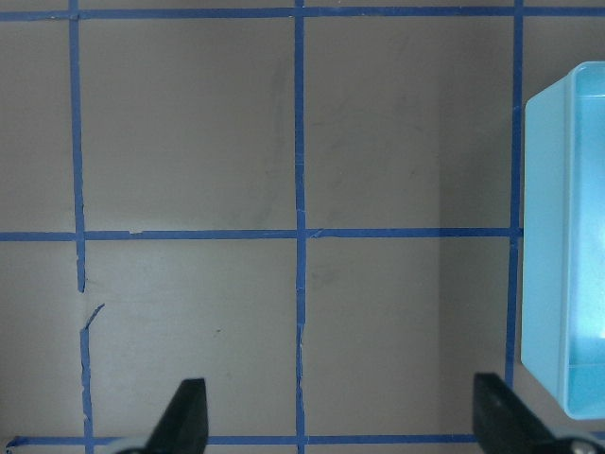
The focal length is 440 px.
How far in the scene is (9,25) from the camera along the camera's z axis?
0.47 meters

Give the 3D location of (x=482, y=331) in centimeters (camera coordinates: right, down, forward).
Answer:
(19.8, 12.2, 49.6)

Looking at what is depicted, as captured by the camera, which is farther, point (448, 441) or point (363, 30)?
point (448, 441)

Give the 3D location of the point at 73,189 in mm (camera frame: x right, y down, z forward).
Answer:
(-259, -38, 481)

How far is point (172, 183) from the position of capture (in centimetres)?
48.2

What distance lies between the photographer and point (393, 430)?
50.4 cm

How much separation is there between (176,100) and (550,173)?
39.4cm

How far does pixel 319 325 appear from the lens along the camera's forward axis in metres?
0.49

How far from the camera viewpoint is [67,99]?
47.4cm

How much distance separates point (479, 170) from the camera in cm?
48.2

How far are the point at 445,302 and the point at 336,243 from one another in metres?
0.14

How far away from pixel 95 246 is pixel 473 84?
45.3 cm

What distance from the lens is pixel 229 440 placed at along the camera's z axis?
0.50 m

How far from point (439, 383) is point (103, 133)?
1.536 ft

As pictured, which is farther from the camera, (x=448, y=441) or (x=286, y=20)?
(x=448, y=441)

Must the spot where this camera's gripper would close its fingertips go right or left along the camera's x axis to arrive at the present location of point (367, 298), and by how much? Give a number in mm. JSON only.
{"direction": "right", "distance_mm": 56}

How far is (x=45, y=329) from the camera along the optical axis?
493 millimetres

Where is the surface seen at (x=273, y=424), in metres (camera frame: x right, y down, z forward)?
(-0.040, 0.230, 0.503)

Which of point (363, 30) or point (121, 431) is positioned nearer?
point (363, 30)

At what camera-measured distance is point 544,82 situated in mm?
475

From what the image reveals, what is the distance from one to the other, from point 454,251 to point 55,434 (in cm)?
50.4

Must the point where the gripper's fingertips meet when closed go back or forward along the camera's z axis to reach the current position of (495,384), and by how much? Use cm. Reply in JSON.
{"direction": "back", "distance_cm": 2.5}

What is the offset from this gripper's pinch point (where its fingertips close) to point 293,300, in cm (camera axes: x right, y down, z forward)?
(-2.7, 2.6, 33.2)

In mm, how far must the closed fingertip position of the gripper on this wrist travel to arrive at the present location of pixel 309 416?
379

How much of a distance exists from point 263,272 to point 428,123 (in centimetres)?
24.6
